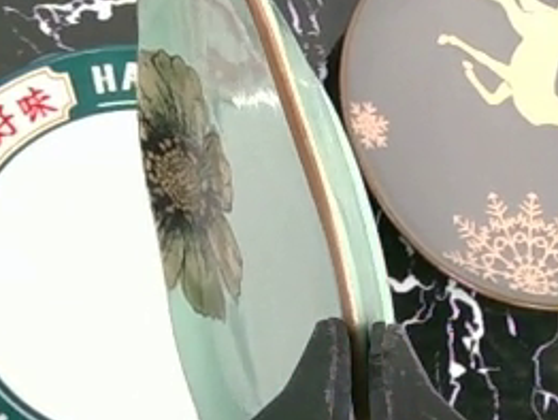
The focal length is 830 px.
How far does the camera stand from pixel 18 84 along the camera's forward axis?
36.7 cm

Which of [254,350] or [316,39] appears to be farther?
[316,39]

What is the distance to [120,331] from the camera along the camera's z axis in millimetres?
363

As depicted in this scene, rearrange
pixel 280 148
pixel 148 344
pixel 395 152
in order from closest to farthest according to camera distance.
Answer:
pixel 280 148, pixel 148 344, pixel 395 152

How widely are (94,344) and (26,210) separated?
64mm

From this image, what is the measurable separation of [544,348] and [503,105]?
0.427 ft

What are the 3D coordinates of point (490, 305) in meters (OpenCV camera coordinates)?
(0.109, 0.050, 0.419)

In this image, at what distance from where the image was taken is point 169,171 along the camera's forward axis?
22.3 centimetres

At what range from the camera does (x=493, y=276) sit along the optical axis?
39.3cm

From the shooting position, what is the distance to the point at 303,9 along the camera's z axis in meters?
0.445

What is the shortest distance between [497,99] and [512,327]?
4.76 inches

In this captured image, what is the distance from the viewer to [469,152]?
1.382 feet

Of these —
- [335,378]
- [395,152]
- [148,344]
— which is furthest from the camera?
[395,152]

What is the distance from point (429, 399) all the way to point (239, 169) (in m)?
0.091

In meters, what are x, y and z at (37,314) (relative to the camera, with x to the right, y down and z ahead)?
(-0.099, 0.044, 0.357)

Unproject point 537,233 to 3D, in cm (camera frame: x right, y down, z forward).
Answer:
(13.2, 1.2, 41.3)

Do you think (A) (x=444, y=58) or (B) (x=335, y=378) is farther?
(A) (x=444, y=58)

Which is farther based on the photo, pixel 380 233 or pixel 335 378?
pixel 380 233

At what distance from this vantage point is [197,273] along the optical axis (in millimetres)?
217

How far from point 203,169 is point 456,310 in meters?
0.245

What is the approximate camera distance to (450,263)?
0.387 m

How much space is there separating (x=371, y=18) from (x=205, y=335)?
0.801ft

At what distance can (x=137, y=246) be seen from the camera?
37.6 centimetres
